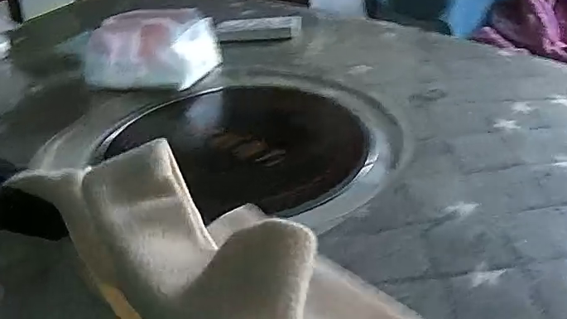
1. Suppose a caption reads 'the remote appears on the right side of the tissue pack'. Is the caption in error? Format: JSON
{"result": "no"}
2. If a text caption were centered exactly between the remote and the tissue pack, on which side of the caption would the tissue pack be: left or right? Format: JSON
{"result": "left"}
